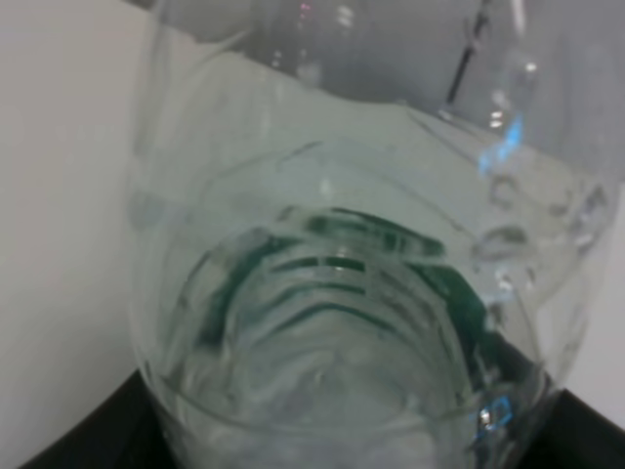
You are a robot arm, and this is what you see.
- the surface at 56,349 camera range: 8 inches
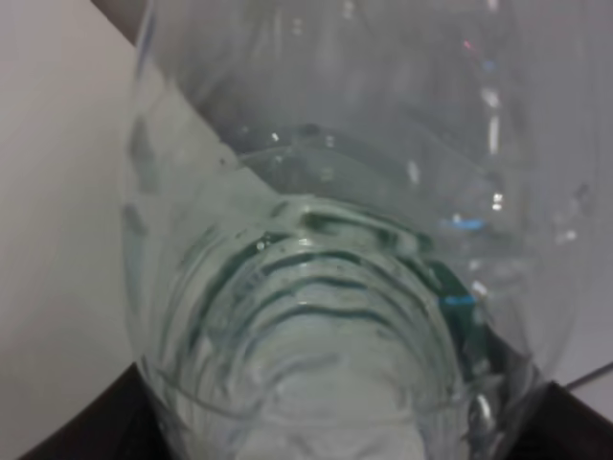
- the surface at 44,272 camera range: 10 inches
